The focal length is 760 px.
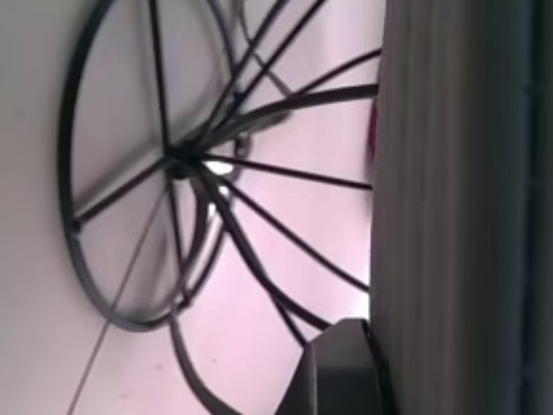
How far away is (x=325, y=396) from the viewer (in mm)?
72

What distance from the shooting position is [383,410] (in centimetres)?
7.0

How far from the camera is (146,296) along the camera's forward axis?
0.925ft

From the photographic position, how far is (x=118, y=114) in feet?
0.822

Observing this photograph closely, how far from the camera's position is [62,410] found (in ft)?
0.789

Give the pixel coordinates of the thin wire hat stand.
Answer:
(173, 150)
